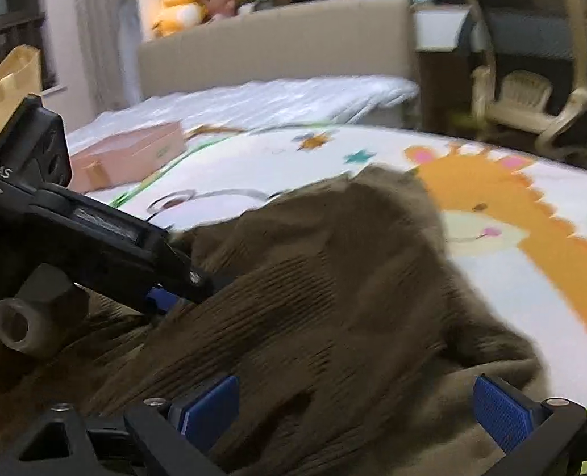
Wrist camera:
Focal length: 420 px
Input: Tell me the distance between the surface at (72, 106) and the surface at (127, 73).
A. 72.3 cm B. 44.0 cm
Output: B
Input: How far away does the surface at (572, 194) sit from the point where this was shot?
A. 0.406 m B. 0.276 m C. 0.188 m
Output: A
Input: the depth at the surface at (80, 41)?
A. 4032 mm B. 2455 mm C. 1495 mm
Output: B
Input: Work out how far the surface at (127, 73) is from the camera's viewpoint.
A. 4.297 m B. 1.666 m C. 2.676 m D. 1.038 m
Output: C
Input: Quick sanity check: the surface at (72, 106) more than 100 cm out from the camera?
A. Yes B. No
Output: A
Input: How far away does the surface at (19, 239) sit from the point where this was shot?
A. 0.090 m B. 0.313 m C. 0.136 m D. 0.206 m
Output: D
